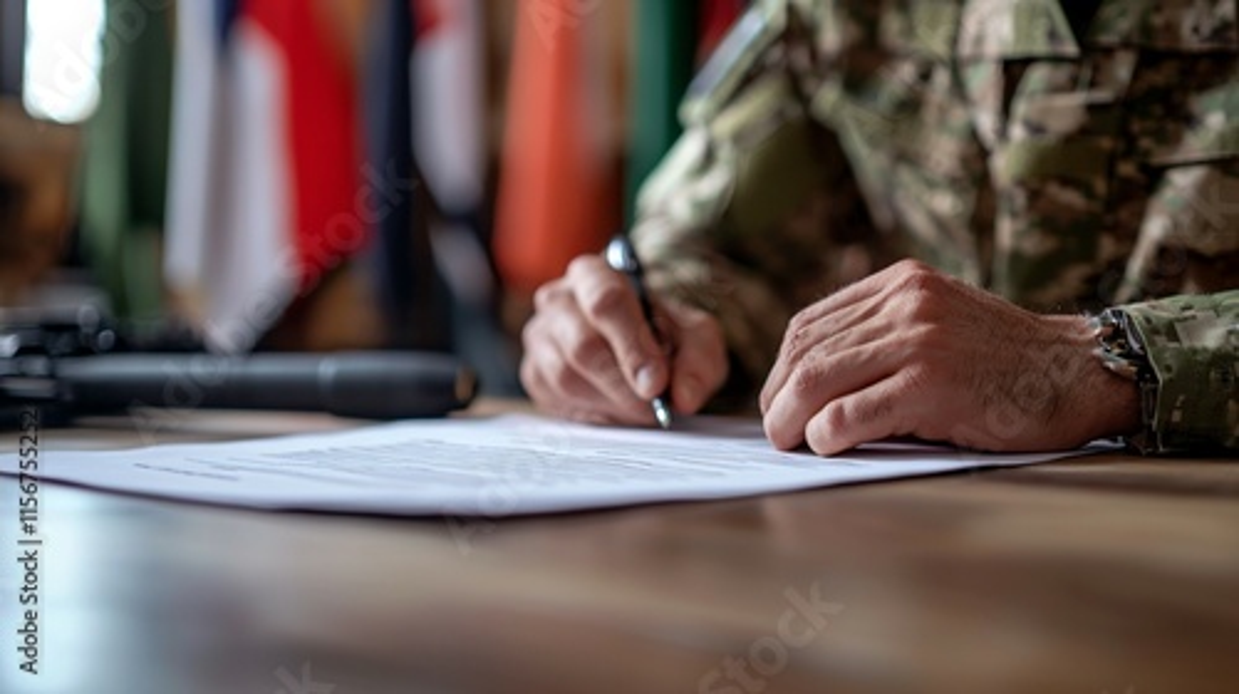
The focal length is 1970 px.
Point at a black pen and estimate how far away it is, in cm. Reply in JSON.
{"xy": [635, 276], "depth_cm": 102.4}
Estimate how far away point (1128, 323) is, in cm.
86.0
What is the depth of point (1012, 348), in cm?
84.5
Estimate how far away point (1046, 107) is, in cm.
112.3
